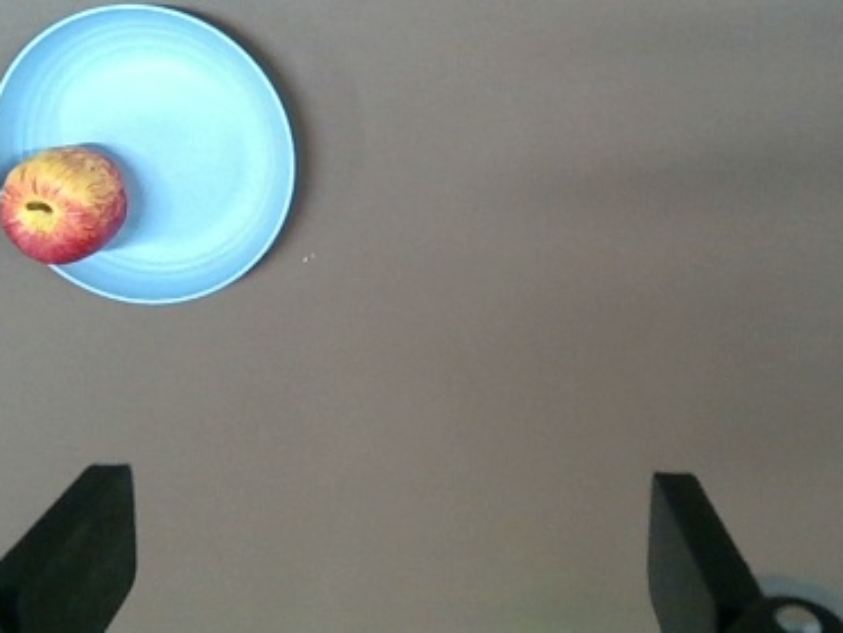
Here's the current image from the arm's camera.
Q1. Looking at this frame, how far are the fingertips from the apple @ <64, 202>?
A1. It measures 43.8 cm.

